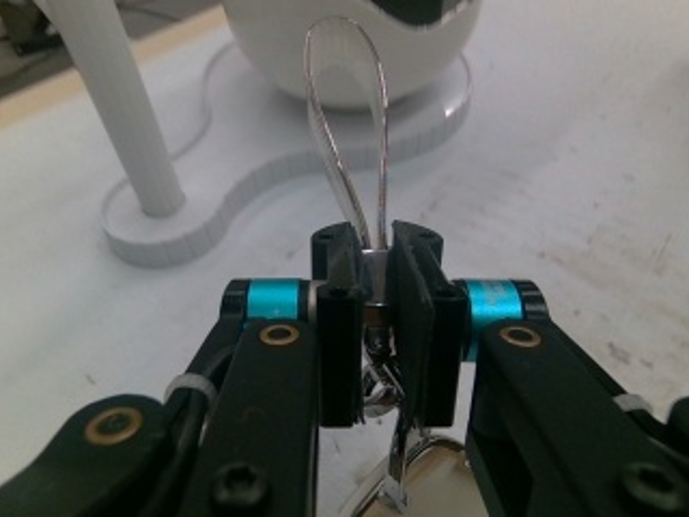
Prompt: From the camera's point of view, which is nearer: the tall white post at column 119, row 98 or the small beige tag at column 418, row 477?
Response: The small beige tag

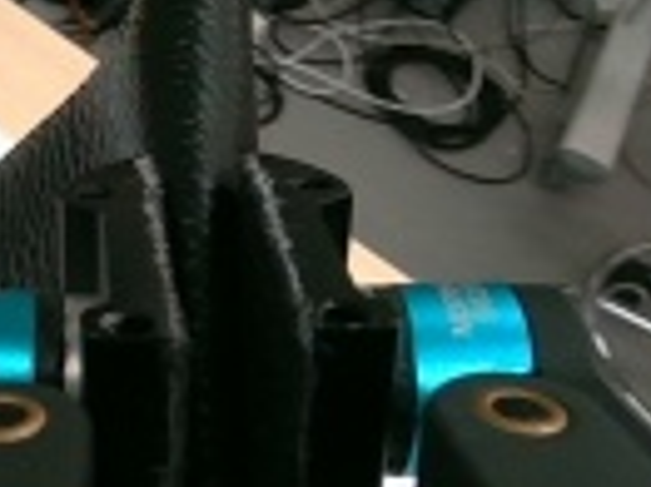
Prompt: From the camera's point of view, which is nearer: the spot at column 648, row 91 or the spot at column 464, row 181?
Response: The spot at column 464, row 181

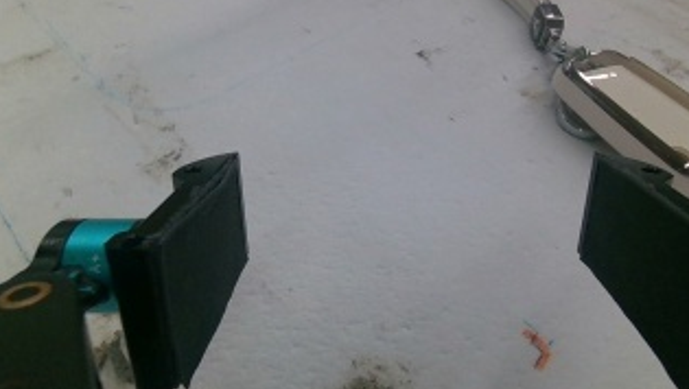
Prompt: From the camera's point of view, which is nearer: the spot at column 491, row 309 or the key fob at column 648, row 112?
Response: The spot at column 491, row 309

